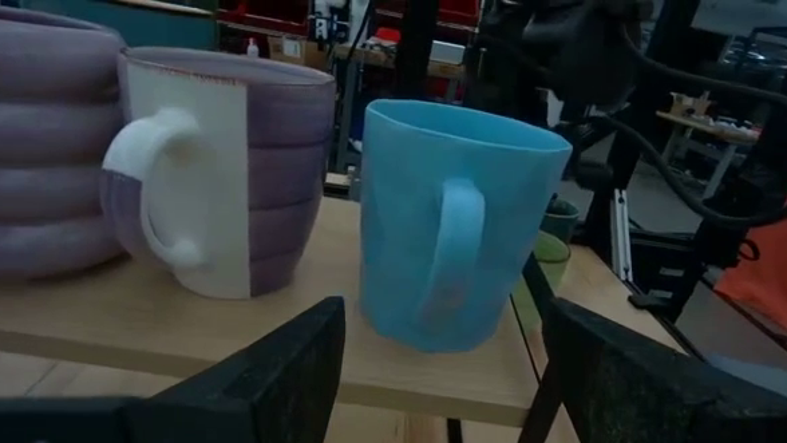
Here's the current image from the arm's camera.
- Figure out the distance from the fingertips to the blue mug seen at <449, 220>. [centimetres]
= 3.8
